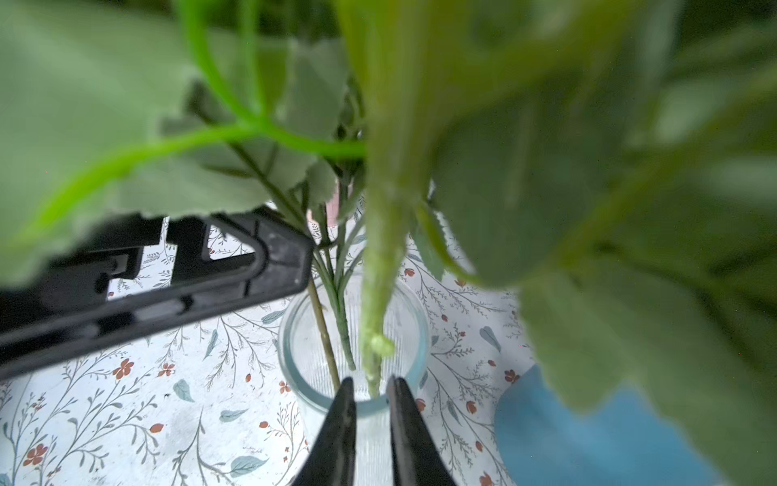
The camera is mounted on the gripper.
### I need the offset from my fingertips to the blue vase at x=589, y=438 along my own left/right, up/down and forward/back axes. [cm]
Should be 12.8 centimetres to the right, 8.3 centimetres down and 3.0 centimetres forward.

